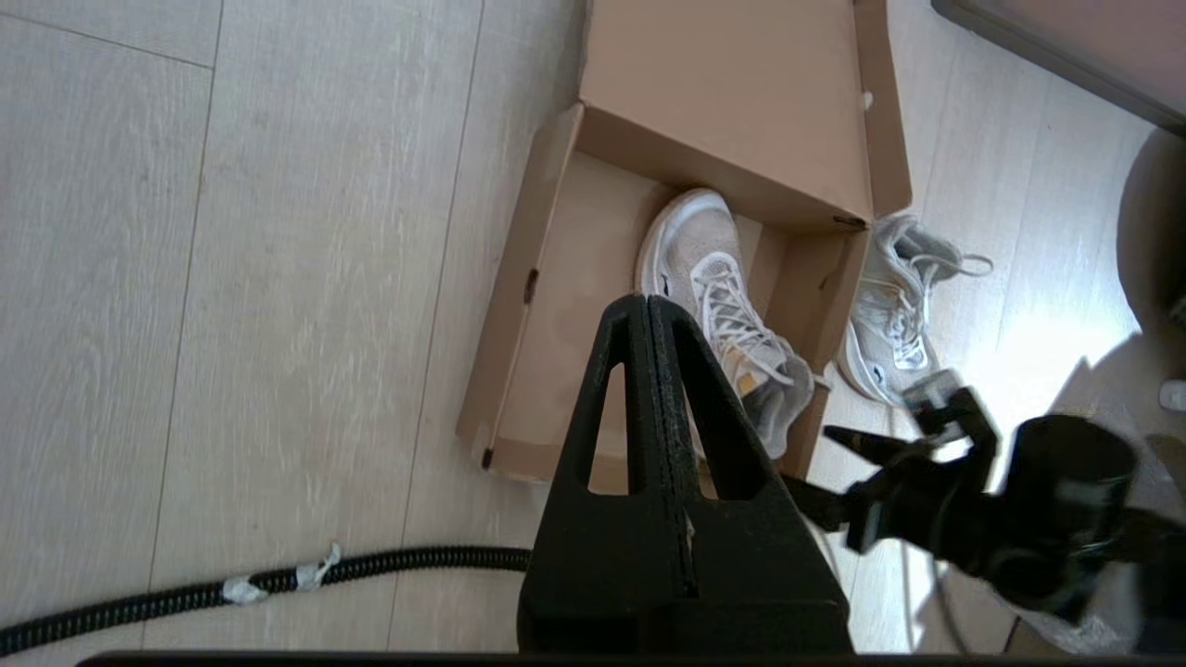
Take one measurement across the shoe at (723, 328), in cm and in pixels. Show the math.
Physical size ≈ 26.8 cm
Edge pixels: (663, 210), (785, 449)
Apparent size = √((785 - 663)² + (449 - 210)²) = 268 px
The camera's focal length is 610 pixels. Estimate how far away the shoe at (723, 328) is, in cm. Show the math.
Depth = focal length · physical size / apparent size = 610 · 26.8 / 268 = 61.0 cm
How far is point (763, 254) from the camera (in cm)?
70.7
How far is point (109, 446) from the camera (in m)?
0.49
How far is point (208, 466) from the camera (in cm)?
52.0
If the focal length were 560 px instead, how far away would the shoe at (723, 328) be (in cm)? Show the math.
Depth = focal length · physical size / apparent size = 560 · 26.8 / 268 = 56.0 cm
